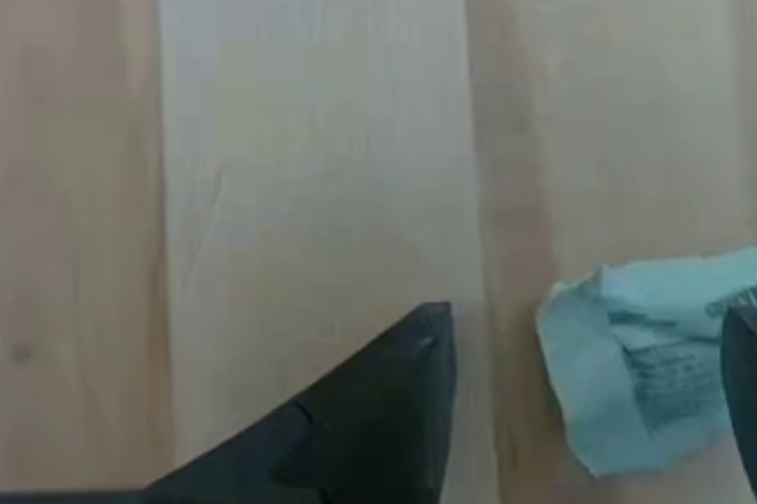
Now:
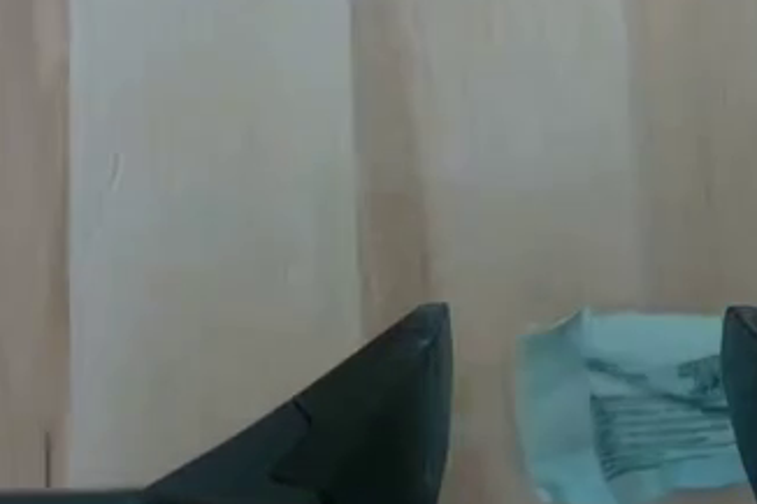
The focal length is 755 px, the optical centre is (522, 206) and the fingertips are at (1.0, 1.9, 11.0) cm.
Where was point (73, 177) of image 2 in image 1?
[170, 186]
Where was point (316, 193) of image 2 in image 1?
[435, 190]
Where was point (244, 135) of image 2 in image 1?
[357, 135]
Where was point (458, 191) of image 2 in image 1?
[573, 185]
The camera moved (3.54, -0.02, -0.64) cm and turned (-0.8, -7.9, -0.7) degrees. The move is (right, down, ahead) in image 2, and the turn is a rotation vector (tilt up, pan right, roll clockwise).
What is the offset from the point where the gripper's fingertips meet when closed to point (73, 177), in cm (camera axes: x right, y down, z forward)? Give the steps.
Match in image 1: (170, 186)
Lens distortion: small
With the camera's turn undone = (170, 186) rotated by (0.8, 7.9, 0.7) degrees = (290, 173)
Shift in x = 290 - 73 = 217 px
Pixels from centre = 290 - 522 = -232 px
Depth = (focal length · move right - pixels from centre · move ahead) / shift = (755 · 3.54 - (-232) · (-0.64)) / 217 = (2672.7 - 148.48) / 217 = 2524.22 / 217 = 11.6 cm
Right of the camera = (x - centre x) · depth / focal length = (73 - 522) · 11.6 / 755 = -6.9 cm
Down from the camera = (y - centre y) · depth / focal length = (177 - 206) · 11.6 / 755 = -0.4 cm
From the fingertips = (right, down, depth) - fingertips = (-6.9, -0.4, 11.6) - (1.0, 1.9, 11.0) = (-7.9, -2.3, 0.6) cm
Between the fingers? no
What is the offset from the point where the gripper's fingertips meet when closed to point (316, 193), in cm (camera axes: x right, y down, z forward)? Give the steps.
Match in image 1: (435, 190)
Lens distortion: small
With the camera's turn undone = (435, 190) rotated by (0.8, 7.9, 0.7) degrees = (540, 179)
Shift in x = 540 - 316 = 224 px
Pixels from centre = 540 - 522 = 18 px
Depth = (focal length · move right - pixels from centre · move ahead) / shift = (755 · 3.54 - 18 · (-0.64)) / 224 = (2672.7 - (-11.52)) / 224 = 2684.22 / 224 = 12.0 cm
Right of the camera = (x - centre x) · depth / focal length = (316 - 522) · 12.0 / 755 = -3.3 cm
Down from the camera = (y - centre y) · depth / focal length = (193 - 206) · 12.0 / 755 = -0.2 cm
From the fingertips = (right, down, depth) - fingertips = (-3.3, -0.2, 12.0) - (1.0, 1.9, 11.0) = (-4.3, -2.1, 1.0) cm
Between the fingers? no
